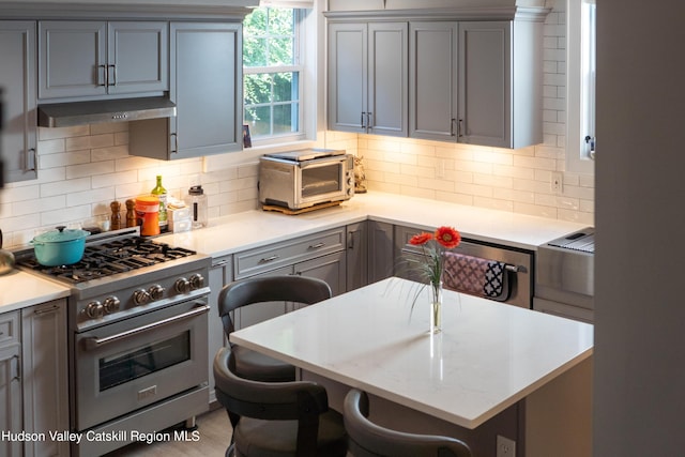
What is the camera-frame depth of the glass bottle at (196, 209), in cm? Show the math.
Edges: (194, 185), (201, 228)
Real size parallel to the image plane ≈ 26.7 cm
Size in pixels = sqrt((201 - 194)^2 + (228 - 185)^2) = 44 px
Focal length ≈ 850 px
Distance from the camera = focal length * real size / size in pixels = 850 * 26.7 / 44 = 515.8 cm
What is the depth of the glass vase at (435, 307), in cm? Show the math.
Edges: (436, 284), (435, 333)
Real size parallel to the image plane ≈ 19.9 cm
Size in pixels = sqrt((436 - 435)^2 + (333 - 284)^2) = 49 px
Distance from the camera = focal length * real size / size in pixels = 850 * 19.9 / 49 = 345.2 cm
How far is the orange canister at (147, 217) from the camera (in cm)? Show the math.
Edges: (147, 195), (147, 236)
Real size parallel to the image plane ≈ 24.1 cm
Size in pixels = 236 - 195 = 41 px
Distance from the camera = focal length * real size / size in pixels = 850 * 24.1 / 41 = 499.6 cm
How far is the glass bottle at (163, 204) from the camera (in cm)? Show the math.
Edges: (156, 179), (168, 228)
Real size parallel to the image plane ≈ 30.2 cm
Size in pixels = sqrt((168 - 156)^2 + (228 - 179)^2) = 50 px
Distance from the camera = focal length * real size / size in pixels = 850 * 30.2 / 50 = 513.4 cm
